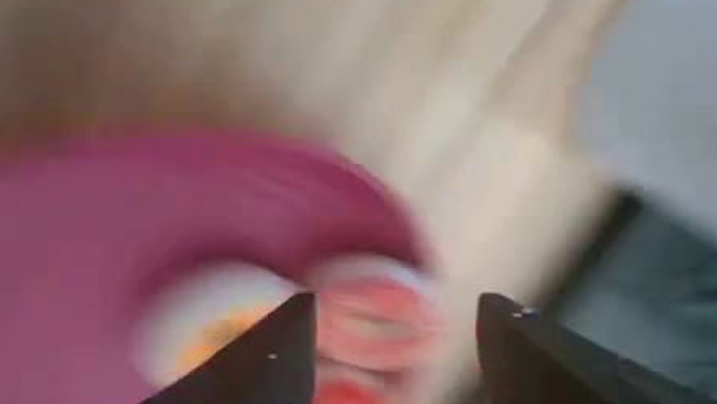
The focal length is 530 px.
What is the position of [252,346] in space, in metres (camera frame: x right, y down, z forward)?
(-0.016, 0.021, 0.077)

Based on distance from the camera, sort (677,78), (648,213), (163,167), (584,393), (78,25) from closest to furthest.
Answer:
(584,393)
(78,25)
(163,167)
(677,78)
(648,213)

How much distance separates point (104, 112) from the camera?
0.400ft

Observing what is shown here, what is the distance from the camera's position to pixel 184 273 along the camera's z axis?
15.1 centimetres

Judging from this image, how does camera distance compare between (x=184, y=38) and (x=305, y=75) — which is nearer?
(x=184, y=38)

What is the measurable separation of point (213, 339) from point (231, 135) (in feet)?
0.19

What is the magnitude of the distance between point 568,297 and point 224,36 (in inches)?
9.03

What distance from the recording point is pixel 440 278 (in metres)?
0.23

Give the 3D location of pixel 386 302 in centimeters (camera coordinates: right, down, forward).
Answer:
(0.9, 3.3, 16.9)

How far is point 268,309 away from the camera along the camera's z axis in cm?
15.3

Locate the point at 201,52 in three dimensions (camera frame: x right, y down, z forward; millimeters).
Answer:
(-37, -35, 127)

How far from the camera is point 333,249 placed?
0.17 m

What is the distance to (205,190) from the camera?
0.14m

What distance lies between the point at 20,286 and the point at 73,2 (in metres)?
0.07

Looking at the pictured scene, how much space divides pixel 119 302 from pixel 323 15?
0.314 feet

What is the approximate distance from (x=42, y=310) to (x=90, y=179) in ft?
0.13

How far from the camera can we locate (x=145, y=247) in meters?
0.14

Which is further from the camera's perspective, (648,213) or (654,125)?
(648,213)

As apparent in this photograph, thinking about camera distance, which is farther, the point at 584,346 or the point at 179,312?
the point at 179,312

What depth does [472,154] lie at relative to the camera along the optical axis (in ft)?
0.65

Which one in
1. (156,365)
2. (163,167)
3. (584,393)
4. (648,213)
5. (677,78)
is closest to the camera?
(584,393)

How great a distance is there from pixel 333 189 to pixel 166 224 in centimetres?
4.7

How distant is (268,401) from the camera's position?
6.4cm
